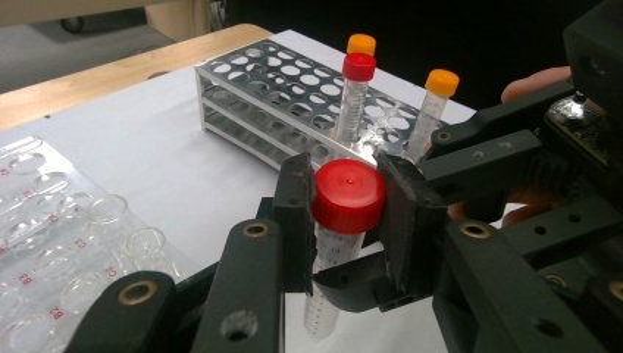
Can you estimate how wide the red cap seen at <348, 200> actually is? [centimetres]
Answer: 1.9 cm
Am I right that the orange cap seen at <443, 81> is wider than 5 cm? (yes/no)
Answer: no
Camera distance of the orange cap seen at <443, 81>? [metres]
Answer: 0.222 m
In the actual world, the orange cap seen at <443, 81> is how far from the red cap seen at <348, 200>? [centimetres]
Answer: 17.6 cm
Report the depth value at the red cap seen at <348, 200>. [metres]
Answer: 0.085 m
